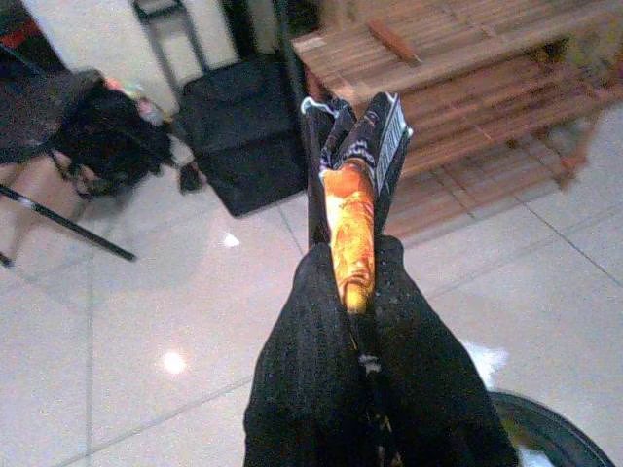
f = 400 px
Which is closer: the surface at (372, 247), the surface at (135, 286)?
surface at (372, 247)
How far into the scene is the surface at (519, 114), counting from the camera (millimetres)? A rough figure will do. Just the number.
822
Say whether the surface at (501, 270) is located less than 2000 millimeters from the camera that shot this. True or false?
True.
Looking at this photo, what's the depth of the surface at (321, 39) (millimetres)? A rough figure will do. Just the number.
734
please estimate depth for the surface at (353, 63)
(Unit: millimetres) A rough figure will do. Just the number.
659
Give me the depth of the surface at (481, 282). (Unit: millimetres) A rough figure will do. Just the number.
851
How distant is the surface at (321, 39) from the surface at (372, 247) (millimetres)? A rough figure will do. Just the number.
748
